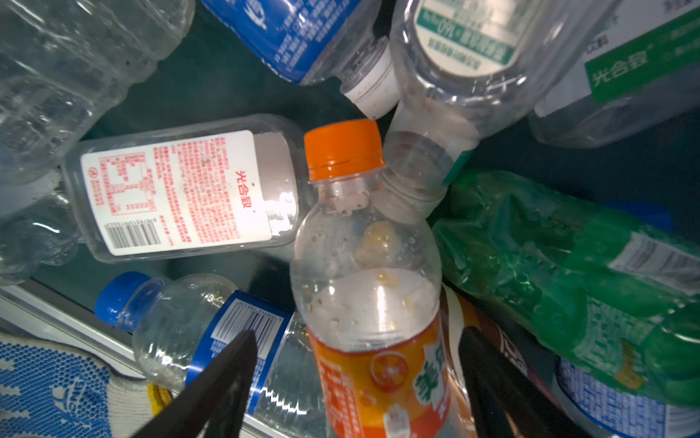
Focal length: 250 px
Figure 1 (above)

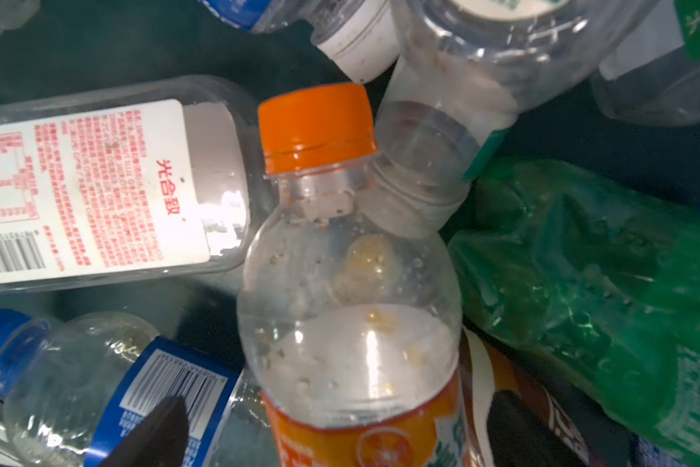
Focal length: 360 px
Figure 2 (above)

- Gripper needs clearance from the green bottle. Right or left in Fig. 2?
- Left.
